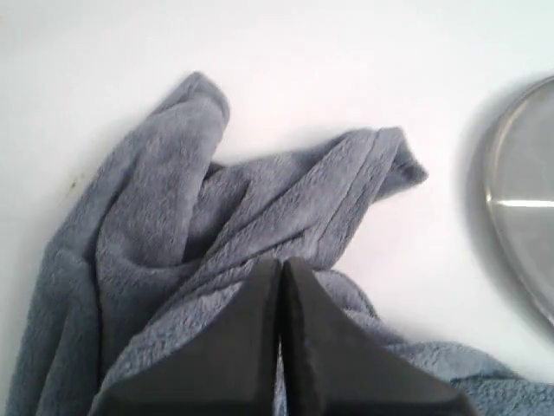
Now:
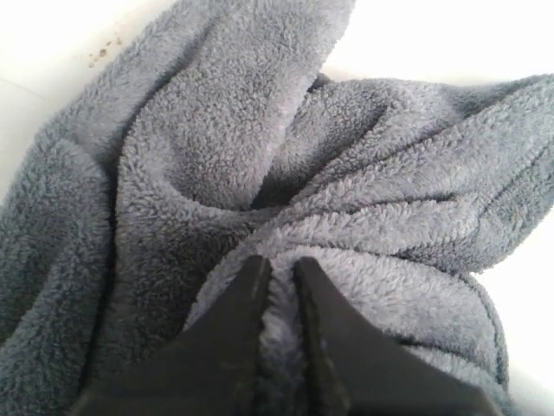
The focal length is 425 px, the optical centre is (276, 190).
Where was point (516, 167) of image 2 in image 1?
[338, 200]
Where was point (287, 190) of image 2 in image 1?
[203, 245]
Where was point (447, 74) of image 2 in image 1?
[302, 143]
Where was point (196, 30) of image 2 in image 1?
[129, 163]
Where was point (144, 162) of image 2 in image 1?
[109, 250]
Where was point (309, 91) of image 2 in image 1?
[205, 180]
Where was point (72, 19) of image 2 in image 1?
[55, 173]
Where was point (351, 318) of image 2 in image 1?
on the gripper
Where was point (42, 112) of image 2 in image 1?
[47, 235]
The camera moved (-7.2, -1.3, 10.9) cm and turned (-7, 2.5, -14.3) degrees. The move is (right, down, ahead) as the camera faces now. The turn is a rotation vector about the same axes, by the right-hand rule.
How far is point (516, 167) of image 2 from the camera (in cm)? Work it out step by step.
Same point in image 1: (338, 200)
Lens distortion: small
With the camera's turn undone = (338, 200) rotated by (7, -2.5, 14.3) degrees = (322, 161)
Parallax in x = 322 - 516 = -194 px
Pixels from centre = 322 - 276 = 46 px
Depth = (focal length * move right - pixels from centre * move ahead) / parallax = (425 * (-7.2) - 46 * 10.9) / (-194) = (-3060 - 501.4) / (-194) = -3561.4 / (-194) = 18.4 cm
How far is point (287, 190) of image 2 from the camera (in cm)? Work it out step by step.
Same point in image 1: (203, 245)
Lens distortion: small
With the camera's turn undone = (203, 245) rotated by (7, -2.5, 14.3) degrees = (179, 171)
Parallax in x = 179 - 287 = -108 px
Pixels from centre = 179 - 276 = -97 px
Depth = (focal length * move right - pixels from centre * move ahead) / parallax = (425 * (-7.2) - (-97) * 10.9) / (-108) = (-3060 - (-1057.3)) / (-108) = -2002.7 / (-108) = 18.5 cm
